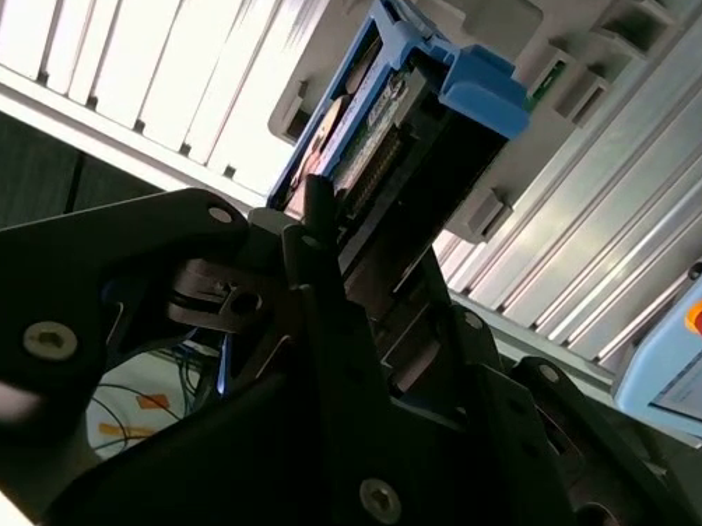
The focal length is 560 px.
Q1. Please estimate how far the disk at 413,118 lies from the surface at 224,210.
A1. 5.0 cm

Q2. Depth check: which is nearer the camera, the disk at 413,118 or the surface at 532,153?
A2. The disk at 413,118

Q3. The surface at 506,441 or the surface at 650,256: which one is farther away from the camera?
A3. The surface at 650,256

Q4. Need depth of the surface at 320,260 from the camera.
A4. 11.3 cm

